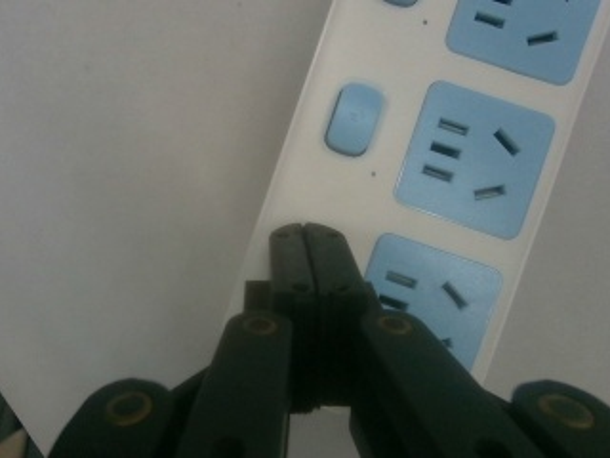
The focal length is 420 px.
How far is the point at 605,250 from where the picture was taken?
0.144 meters

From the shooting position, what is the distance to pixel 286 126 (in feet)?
0.452

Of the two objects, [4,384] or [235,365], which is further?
[4,384]

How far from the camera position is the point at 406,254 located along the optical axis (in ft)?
0.363

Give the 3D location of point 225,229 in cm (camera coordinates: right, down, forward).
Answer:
(-2.7, 0.0, 13.7)

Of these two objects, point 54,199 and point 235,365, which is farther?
point 54,199

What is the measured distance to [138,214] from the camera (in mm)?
135

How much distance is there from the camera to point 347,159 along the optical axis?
110 millimetres

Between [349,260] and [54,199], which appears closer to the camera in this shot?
[349,260]

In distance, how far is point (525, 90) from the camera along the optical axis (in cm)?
11.2

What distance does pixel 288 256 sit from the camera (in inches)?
3.23

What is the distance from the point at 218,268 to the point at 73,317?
2.08 inches

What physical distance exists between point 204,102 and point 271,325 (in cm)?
9.3

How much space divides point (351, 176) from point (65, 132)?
0.323 ft

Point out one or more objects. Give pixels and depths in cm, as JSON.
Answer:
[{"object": "power strip", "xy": [435, 144], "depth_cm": 11.1}, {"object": "blue socket", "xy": [473, 159], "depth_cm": 11.2}]

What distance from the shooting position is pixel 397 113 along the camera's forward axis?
4.35 inches

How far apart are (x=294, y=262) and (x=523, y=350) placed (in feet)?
0.332

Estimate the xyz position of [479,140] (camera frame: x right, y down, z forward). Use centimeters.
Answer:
(4.5, -2.3, 11.2)
